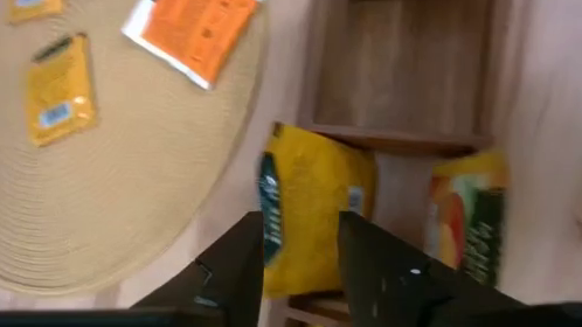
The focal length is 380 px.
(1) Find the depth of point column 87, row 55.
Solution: 27.2 centimeters
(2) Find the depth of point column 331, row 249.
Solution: 14.6 centimeters
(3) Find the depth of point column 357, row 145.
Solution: 17.2 centimeters
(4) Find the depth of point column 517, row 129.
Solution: 17.9 centimeters
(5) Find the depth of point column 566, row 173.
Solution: 17.1 centimeters
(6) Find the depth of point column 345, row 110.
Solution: 20.1 centimeters
